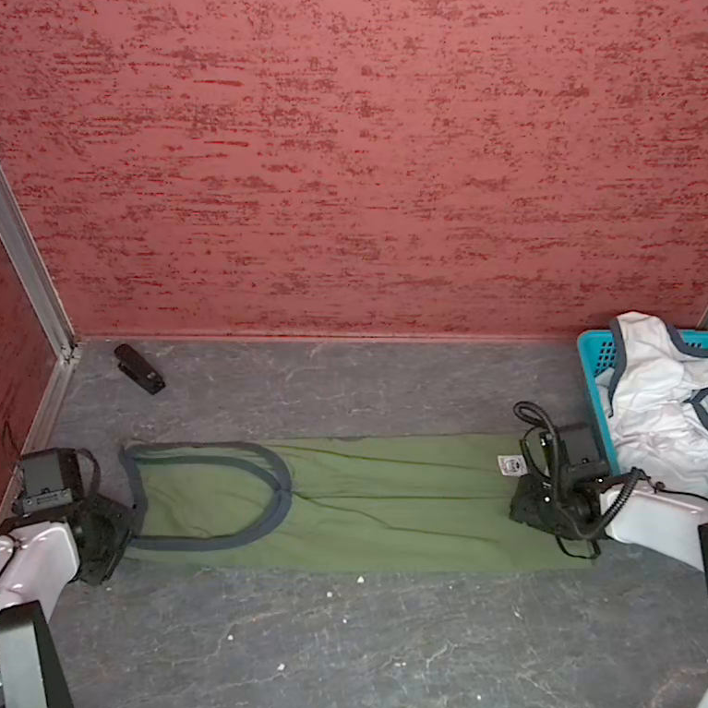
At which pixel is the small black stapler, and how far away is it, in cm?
(128, 359), 117.1 cm
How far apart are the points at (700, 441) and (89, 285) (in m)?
1.042
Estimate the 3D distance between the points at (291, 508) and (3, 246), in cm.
62.8
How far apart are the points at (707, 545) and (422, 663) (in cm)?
44.5
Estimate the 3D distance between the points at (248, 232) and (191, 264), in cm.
12.2
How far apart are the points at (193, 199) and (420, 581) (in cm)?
67.1
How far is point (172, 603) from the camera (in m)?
0.919
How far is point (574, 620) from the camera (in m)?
0.911
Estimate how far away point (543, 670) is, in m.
0.868
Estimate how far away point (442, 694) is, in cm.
84.6
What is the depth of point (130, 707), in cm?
83.3
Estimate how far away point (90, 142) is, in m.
0.972
